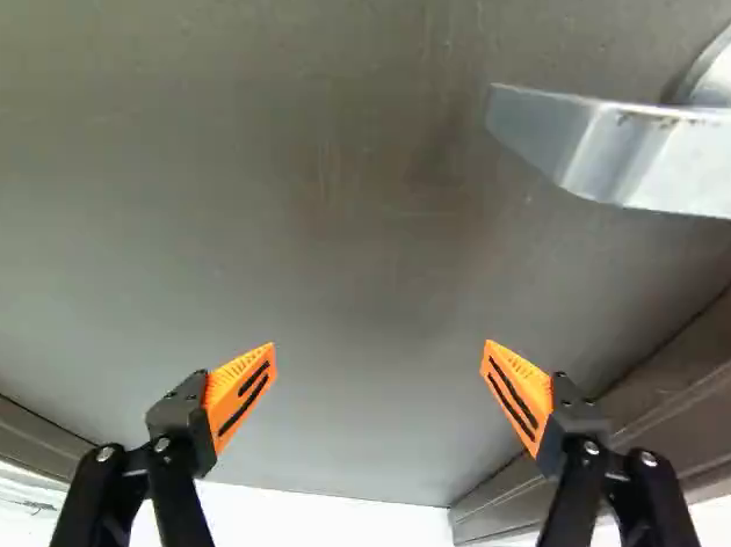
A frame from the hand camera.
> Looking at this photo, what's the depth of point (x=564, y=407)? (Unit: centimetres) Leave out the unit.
11.4
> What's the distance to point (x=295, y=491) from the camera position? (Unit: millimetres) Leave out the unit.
783
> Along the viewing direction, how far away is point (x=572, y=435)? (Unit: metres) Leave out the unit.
0.105
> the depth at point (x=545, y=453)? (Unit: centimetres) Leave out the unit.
11.2
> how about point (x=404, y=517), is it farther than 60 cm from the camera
Yep
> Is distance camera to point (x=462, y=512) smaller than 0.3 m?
Nope
